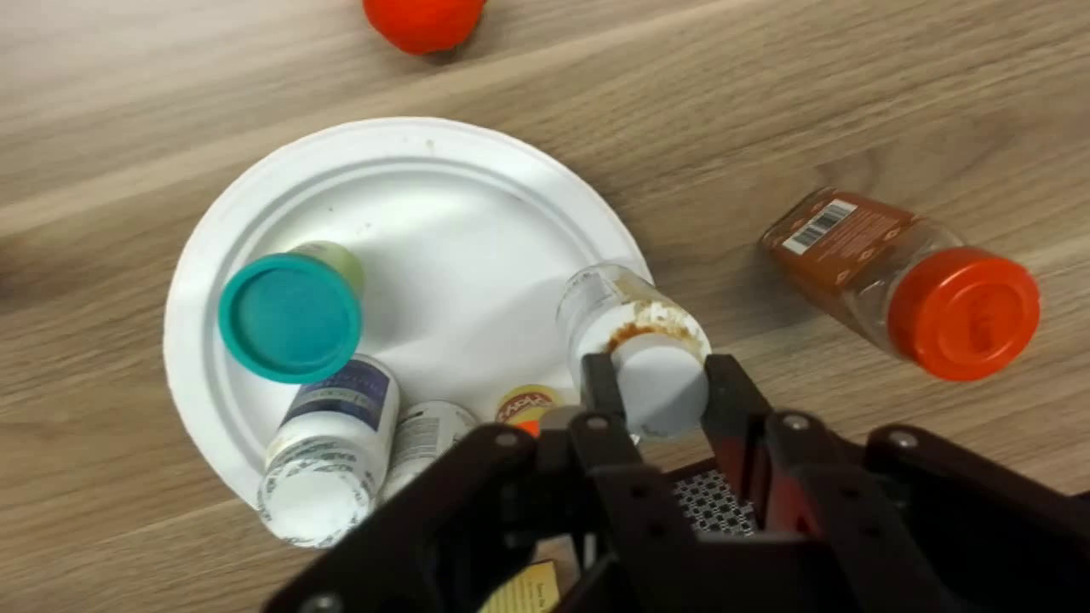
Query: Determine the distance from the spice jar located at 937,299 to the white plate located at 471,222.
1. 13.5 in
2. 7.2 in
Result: 2. 7.2 in
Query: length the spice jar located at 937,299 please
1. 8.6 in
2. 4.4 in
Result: 2. 4.4 in
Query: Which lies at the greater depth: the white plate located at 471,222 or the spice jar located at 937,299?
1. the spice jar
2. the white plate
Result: 2. the white plate
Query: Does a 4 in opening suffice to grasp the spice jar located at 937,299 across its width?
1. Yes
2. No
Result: 1. Yes
